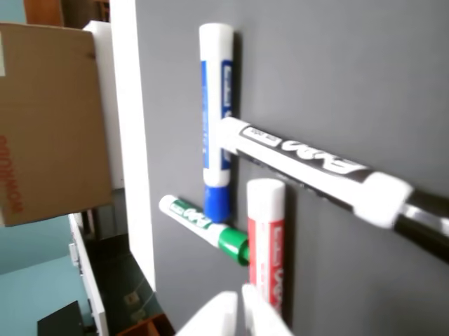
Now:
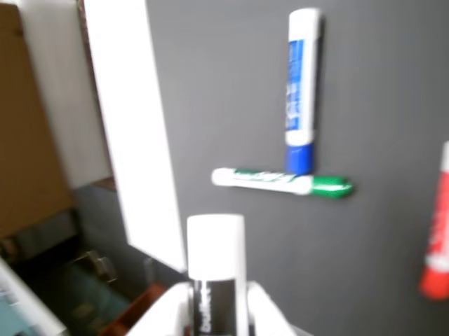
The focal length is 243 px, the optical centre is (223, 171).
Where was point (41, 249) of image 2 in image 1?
[112, 234]
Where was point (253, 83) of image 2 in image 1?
[186, 108]
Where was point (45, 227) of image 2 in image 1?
[119, 216]
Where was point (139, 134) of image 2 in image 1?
[133, 148]
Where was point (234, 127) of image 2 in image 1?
[177, 153]
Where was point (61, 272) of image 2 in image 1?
[123, 258]
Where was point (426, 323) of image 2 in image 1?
out of view
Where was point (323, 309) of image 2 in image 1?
out of view
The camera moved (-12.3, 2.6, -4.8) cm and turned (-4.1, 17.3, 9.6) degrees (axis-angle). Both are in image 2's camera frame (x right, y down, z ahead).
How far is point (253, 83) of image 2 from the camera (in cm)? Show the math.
Match in image 1: (186, 108)
Lens distortion: small
Without the rotation = (186, 108) rotated by (4.1, -17.3, -9.6) degrees = (90, 96)
Parallax in x = 90 - 253 = -163 px
Pixels from centre = 90 - 223 = -133 px
Depth = (focal length · move right - pixels from centre · move ahead) / parallax = (243 · (-12.3) - (-133) · (-4.8)) / (-163) = (-2988.9 - 638.4) / (-163) = -3627.3 / (-163) = 22.3 cm
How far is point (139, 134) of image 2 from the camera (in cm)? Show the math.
Match in image 1: (133, 148)
Lens distortion: small
Without the rotation = (133, 148) rotated by (4.1, -17.3, -9.6) degrees = (30, 150)
Parallax in x = 30 - 139 = -109 px
Pixels from centre = 30 - 223 = -193 px
Depth = (focal length · move right - pixels from centre · move ahead) / parallax = (243 · (-12.3) - (-193) · (-4.8)) / (-109) = (-2988.9 - 926.4) / (-109) = -3915.3 / (-109) = 35.9 cm
